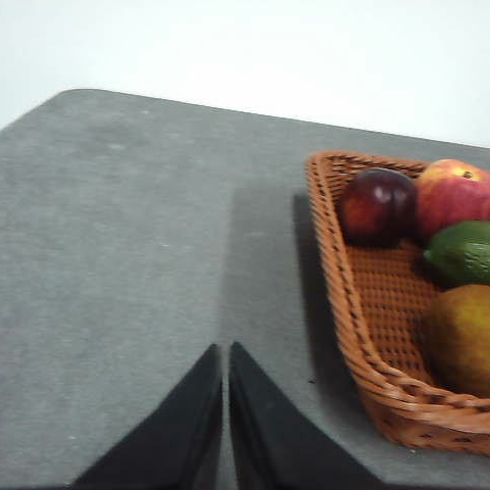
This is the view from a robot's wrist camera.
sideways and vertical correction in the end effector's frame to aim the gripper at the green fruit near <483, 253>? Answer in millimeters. 179 mm to the right; 48 mm down
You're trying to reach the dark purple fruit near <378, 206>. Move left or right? right
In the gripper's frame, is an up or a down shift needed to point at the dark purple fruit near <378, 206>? down
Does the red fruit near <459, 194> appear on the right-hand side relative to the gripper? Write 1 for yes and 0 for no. 1
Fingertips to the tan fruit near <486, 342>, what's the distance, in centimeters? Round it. approx. 18 cm
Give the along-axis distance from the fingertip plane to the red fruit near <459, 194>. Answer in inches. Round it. approx. 10 in
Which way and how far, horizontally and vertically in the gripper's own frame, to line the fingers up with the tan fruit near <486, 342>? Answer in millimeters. 135 mm to the right; 62 mm down
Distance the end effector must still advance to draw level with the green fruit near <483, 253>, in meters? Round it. approx. 0.20 m
